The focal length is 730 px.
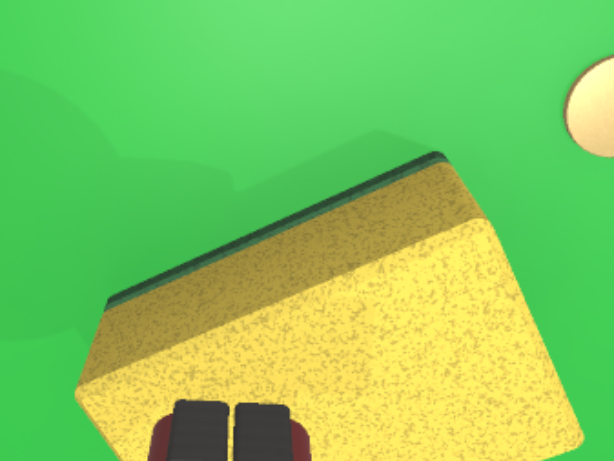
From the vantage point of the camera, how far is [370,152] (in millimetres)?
169

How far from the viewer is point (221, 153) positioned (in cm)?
16.7

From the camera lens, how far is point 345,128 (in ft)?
0.55

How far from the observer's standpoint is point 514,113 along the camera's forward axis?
0.17 meters

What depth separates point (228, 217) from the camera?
0.17m

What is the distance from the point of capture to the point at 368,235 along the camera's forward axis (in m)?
0.15

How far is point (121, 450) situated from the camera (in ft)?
0.51

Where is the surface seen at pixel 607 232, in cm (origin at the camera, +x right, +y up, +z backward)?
(7.0, 0.0, -18.2)

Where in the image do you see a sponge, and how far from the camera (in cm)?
(347,347), 14.6 cm

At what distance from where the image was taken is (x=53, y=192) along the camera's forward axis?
0.17 metres
